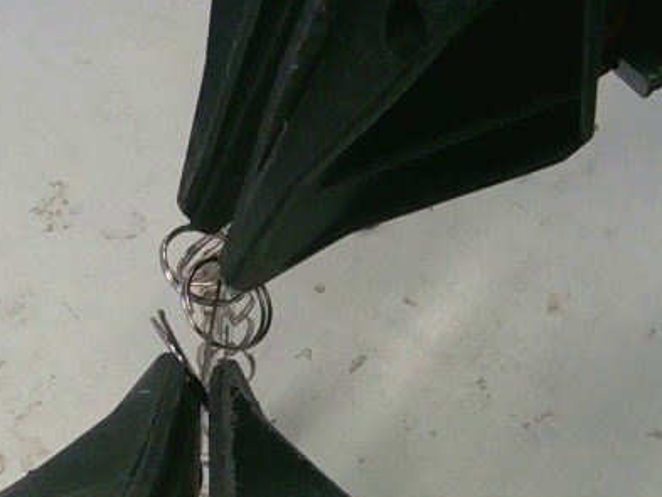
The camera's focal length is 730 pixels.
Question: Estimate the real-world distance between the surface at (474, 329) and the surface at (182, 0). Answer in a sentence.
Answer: My estimate is 0.320 m.

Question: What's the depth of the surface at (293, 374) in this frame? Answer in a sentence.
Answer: I'd say 0.331 m.

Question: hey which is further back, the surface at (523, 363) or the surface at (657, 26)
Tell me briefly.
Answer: the surface at (523, 363)

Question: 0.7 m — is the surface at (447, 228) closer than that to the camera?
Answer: yes

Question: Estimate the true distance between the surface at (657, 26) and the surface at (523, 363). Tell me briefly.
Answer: approx 0.228 m

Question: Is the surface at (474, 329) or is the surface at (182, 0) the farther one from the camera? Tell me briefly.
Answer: The surface at (182, 0), I'd say.

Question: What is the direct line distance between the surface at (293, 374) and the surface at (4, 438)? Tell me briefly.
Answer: Best guess: 0.134 m.

